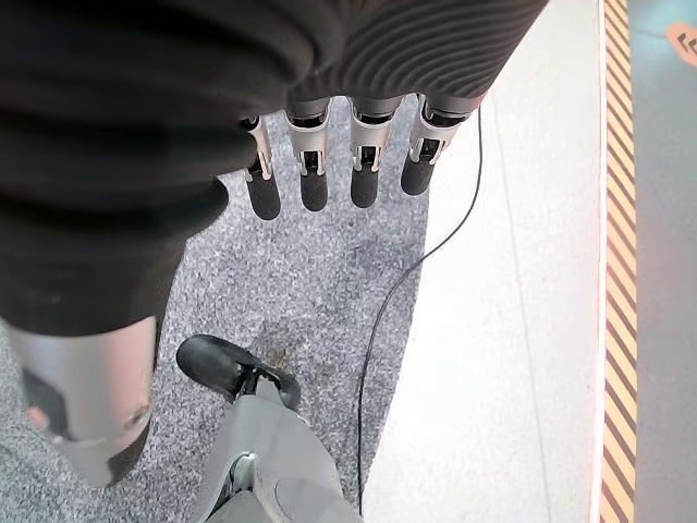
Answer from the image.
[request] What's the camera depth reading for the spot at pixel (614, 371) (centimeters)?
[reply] The estimated depth of the spot at pixel (614, 371) from the camera is 69.8 cm.
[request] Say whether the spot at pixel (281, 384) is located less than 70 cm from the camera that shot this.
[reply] yes
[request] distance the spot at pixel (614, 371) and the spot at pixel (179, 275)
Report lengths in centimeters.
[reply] As the crow flies, the spot at pixel (614, 371) to the spot at pixel (179, 275) is 84.8 cm.
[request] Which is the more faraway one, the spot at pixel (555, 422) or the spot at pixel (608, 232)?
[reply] Of the spot at pixel (555, 422) and the spot at pixel (608, 232), the one farther from the camera is the spot at pixel (608, 232).
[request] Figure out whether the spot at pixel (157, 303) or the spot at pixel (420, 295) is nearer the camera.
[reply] Between the spot at pixel (157, 303) and the spot at pixel (420, 295), the nearer to the camera turns out to be the spot at pixel (157, 303).
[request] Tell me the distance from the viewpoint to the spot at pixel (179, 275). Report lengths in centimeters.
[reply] The spot at pixel (179, 275) appears at a camera distance of 55.7 cm.
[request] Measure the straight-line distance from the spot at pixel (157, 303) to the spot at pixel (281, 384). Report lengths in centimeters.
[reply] Measured point to point, the spot at pixel (157, 303) and the spot at pixel (281, 384) are 49.2 cm apart.
